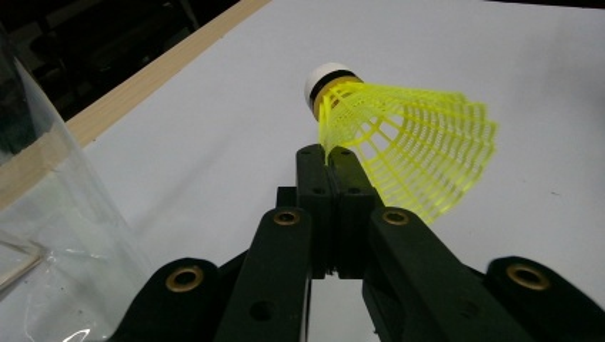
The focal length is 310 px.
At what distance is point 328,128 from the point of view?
112 millimetres

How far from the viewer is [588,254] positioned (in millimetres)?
184

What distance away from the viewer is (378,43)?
0.357 metres

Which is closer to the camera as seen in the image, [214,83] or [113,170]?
[113,170]

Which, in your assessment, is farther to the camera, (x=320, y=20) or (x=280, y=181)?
(x=320, y=20)

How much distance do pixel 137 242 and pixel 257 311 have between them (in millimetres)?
208

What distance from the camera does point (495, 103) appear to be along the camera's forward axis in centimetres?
27.4

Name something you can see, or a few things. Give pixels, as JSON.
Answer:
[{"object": "shuttlecock", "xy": [413, 153]}]

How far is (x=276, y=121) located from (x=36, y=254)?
0.692ft

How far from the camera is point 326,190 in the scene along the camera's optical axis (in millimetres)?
86

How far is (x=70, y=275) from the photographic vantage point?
0.212 meters

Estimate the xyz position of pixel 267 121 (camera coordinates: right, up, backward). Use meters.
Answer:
(-0.033, 0.047, -0.292)

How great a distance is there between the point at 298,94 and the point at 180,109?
0.123 metres

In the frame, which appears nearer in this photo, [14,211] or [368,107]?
[368,107]

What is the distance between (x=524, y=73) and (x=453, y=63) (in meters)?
0.065

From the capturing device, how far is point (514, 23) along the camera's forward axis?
35.2cm

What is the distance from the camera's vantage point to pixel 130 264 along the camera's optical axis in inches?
8.40

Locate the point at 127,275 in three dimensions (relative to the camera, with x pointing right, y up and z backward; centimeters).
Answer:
(-11.8, -7.1, -20.8)
